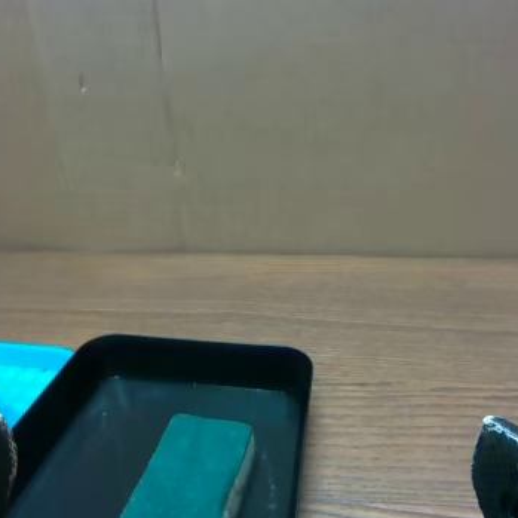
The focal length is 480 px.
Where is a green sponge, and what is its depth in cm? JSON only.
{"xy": [187, 494], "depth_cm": 26.7}
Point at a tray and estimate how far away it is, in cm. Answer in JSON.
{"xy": [134, 379], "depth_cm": 40.3}
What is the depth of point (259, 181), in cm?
59.9
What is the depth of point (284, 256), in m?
0.631
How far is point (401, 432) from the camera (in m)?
0.340
